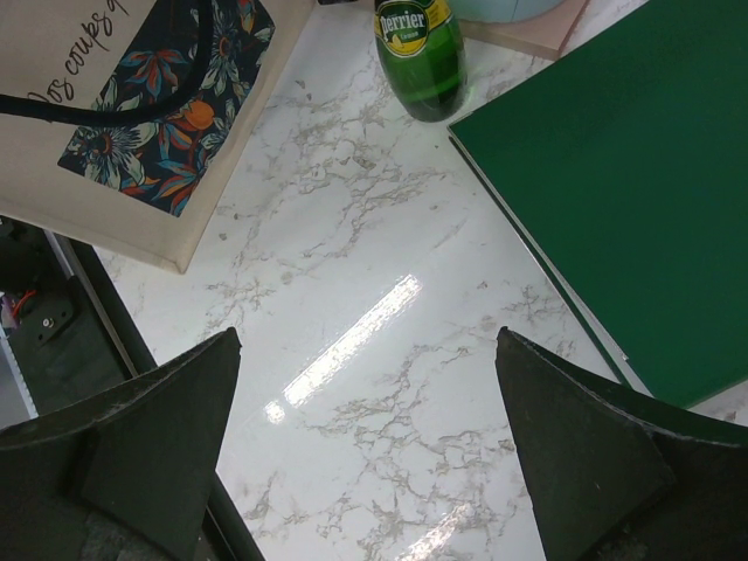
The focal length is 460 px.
**Question:** After a quarter turn clockwise, is the green bottle at pixel (x=418, y=37) below or above the green binder? Format: JSON
**Answer:** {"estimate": "above"}

**Question:** If a pan meant to centre the green binder went the right way but far too far, which edge of the view would the green binder drift toward, right or left? Format: JSON
**Answer:** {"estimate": "left"}

**Question:** Cutting away the image from the bottom up, is the green binder gone before the green bottle at pixel (x=418, y=37)? Format: JSON
**Answer:** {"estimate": "yes"}

**Question:** When handing tools across in bottom-to-top image order, which of the green binder or the green bottle at pixel (x=418, y=37) passes over first? Format: JSON
**Answer:** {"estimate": "the green binder"}

